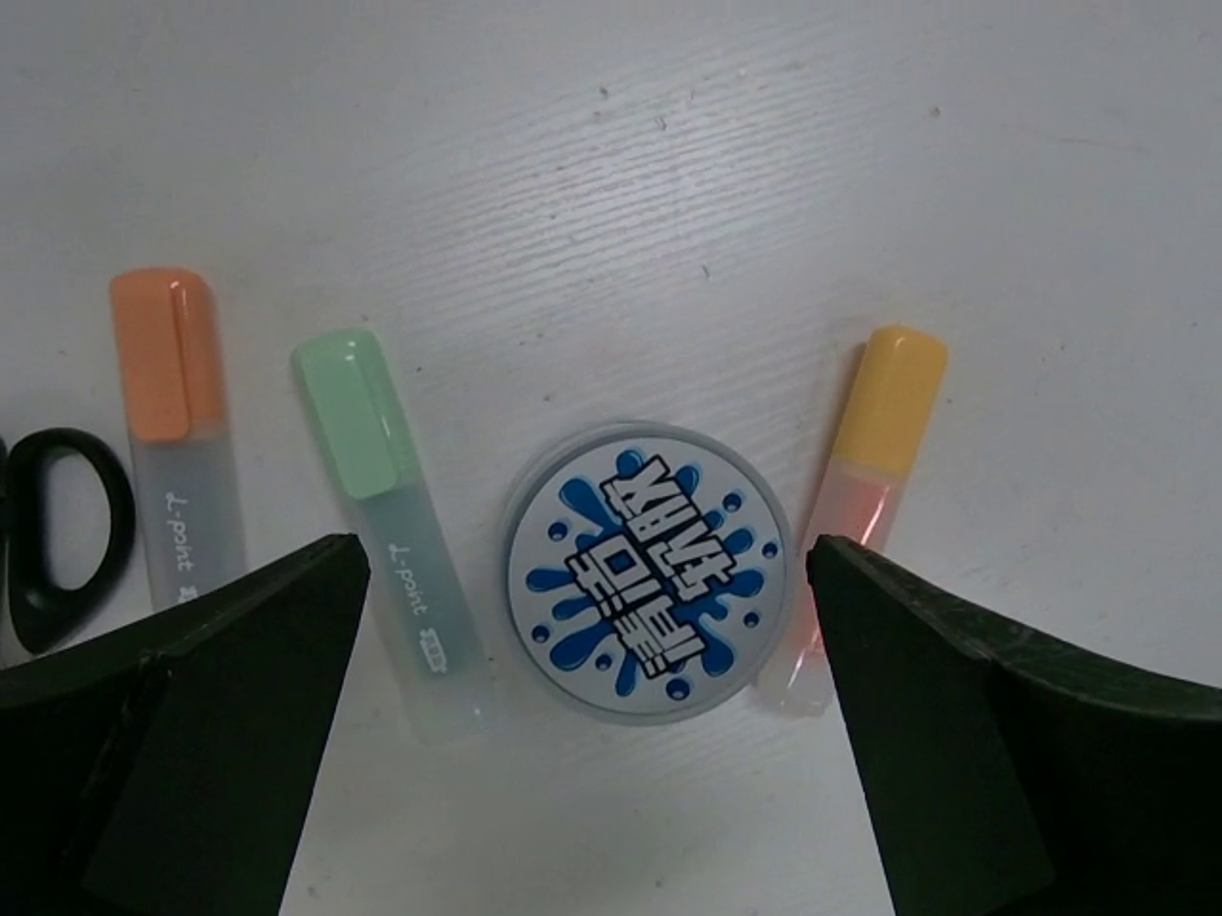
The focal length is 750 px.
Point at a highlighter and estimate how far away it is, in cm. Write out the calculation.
Pixel: (363, 434)
Opposite edges: (329, 335), (463, 735)
Size in pixels = sqrt((463 - 329)^2 + (735 - 335)^2) = 422 px
Actual size ≈ 12.0 cm
Distance = focal length * actual size / size in pixels = 750 * 12.0 / 422 = 21.3 cm
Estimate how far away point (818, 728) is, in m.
0.235
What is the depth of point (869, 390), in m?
0.216
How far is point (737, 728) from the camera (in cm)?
23.1
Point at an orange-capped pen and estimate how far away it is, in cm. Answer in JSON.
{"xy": [167, 338], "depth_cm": 19.2}
